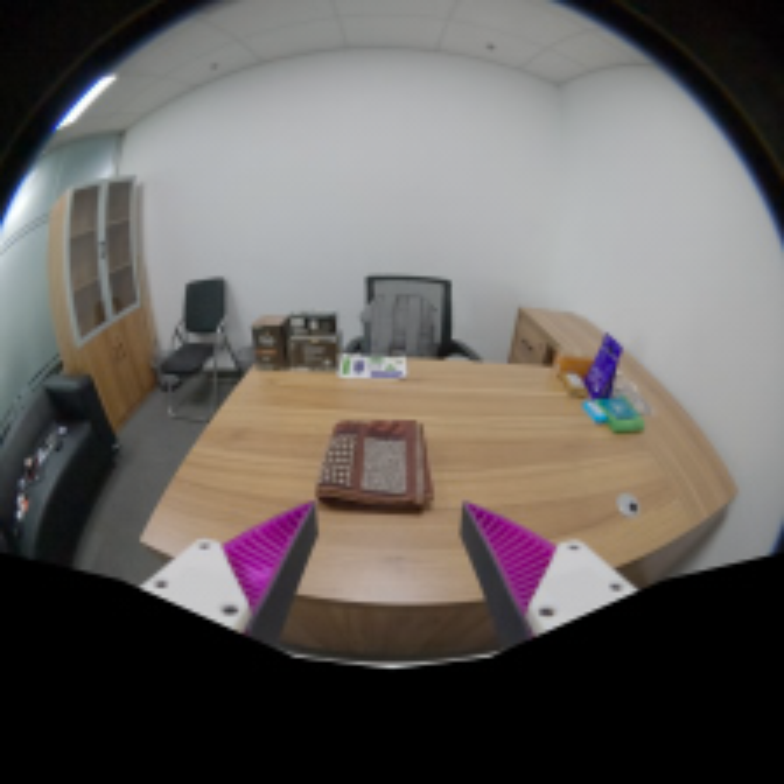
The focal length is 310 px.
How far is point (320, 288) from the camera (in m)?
1.891
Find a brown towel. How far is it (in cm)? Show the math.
Pixel: (369, 463)
Edge pixels: (323, 463), (425, 463)
Span in the image = 425 - 323 = 102 px
True span: about 17.5 cm
Depth = focal length * true span / span in the image = 310 * 17.5 / 102 = 53.2 cm
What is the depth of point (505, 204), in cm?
161.2
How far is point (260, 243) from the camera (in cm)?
170.1
